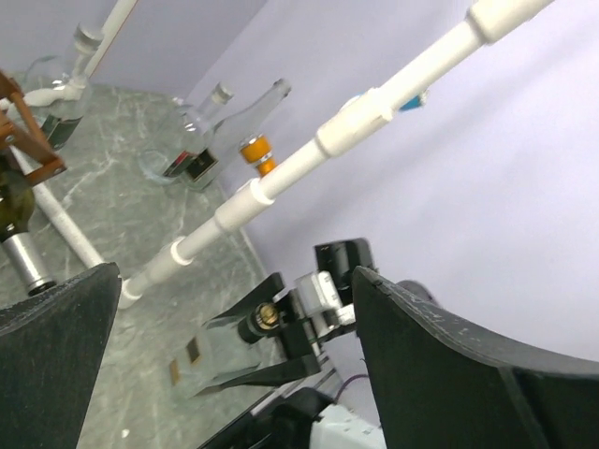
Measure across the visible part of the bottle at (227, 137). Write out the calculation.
Actual span: about 28.8 cm
Opposite edges: (186, 185), (279, 79)
Apparent span = sqrt((279 - 186)^2 + (185 - 79)^2) = 141 px
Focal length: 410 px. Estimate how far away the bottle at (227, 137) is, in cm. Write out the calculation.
Distance = focal length * actual span / apparent span = 410 * 28.8 / 141 = 83.7 cm
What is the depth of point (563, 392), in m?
0.05
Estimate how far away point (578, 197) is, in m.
0.60
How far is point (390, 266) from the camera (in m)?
0.78
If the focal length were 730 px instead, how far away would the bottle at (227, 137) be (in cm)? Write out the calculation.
Distance = focal length * actual span / apparent span = 730 * 28.8 / 141 = 149.1 cm
